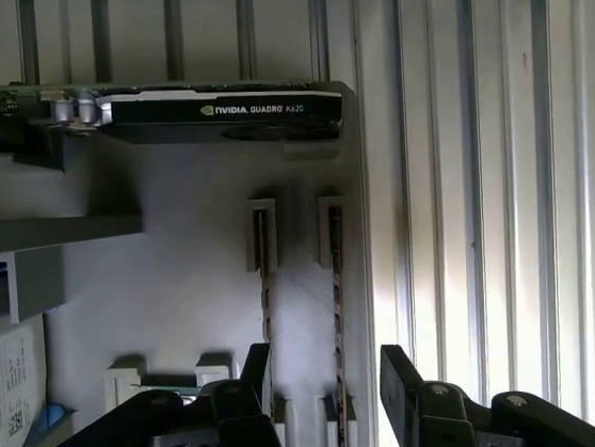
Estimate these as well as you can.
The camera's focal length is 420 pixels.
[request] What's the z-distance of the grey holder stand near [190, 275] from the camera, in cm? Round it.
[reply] Measured from the camera, the grey holder stand near [190, 275] is 22 centimeters away.
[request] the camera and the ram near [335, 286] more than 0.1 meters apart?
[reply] Yes.
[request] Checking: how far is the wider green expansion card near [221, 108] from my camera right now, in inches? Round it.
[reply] The wider green expansion card near [221, 108] lies at roughly 6 inches from the camera.
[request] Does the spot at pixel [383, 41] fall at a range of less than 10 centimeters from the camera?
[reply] No.
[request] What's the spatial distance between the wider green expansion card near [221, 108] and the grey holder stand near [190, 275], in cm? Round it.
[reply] Measured point to point, the wider green expansion card near [221, 108] and the grey holder stand near [190, 275] are 11 centimeters apart.
